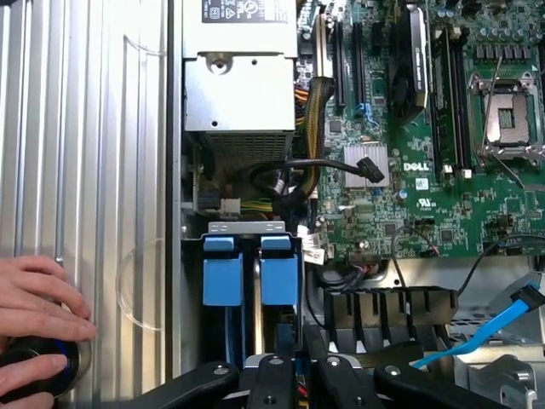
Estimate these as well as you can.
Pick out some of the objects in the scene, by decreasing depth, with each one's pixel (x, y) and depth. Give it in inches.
metal CPU socket: [507, 121], 14.1 in
black power cable: [541, 239], 13.7 in
silver heat sink: [377, 152], 13.2 in
black power cable: [348, 273], 13.1 in
green motherboard: [461, 172], 13.1 in
black power cable: [361, 273], 12.7 in
black power cable: [367, 169], 11.0 in

